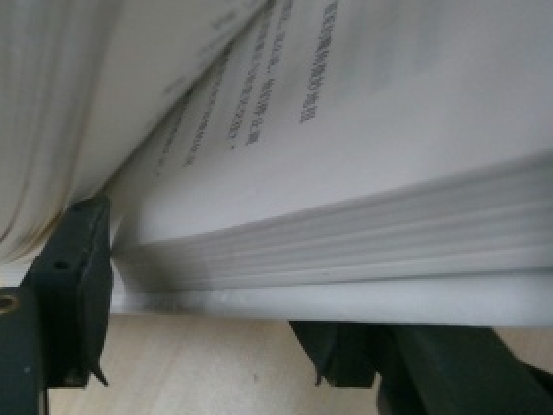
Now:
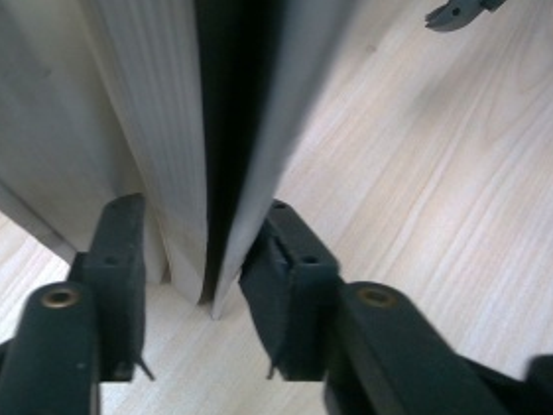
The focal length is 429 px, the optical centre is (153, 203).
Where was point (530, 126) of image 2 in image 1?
out of view
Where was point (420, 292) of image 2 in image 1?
out of view
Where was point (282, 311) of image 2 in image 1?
on the gripper
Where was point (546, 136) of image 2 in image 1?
out of view
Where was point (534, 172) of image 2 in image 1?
out of view
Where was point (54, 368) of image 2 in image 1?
on the gripper
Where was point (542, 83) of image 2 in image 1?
out of view
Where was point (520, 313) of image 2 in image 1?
out of view
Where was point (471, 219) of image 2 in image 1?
out of view
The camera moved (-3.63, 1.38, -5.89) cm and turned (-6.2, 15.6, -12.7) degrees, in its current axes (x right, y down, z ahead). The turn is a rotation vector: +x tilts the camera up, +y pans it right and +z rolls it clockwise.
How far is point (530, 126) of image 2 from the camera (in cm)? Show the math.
Match in image 1: out of view, so can't triangulate
Estimated depth ≈ 22.8 cm
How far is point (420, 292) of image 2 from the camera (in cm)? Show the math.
Match in image 1: out of view, so can't triangulate
Estimated depth ≈ 20.5 cm
